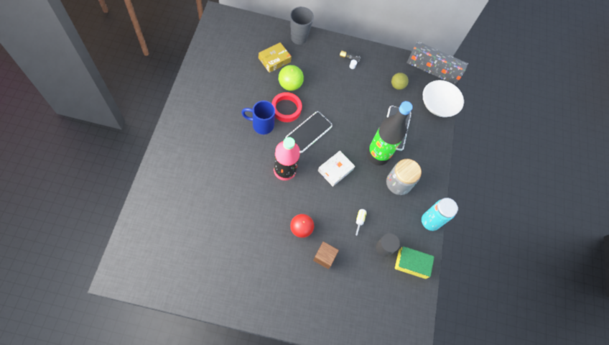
Query: For the screwdriver at (360,218) and the box at (437,62), whose distance to the camera is larger?
Result: the box
Query: Give the depth of the ball at (399,80) relative to the camera.
Result: 1.53 metres
Query: Depth reading at the point at (441,67)?
Result: 1.57 metres
Query: What's the 3D distance the bottle at (286,159) to the box at (437,62)?
Result: 0.68 metres
Query: Estimate depth: the bottle at (286,159).
Result: 1.27 metres
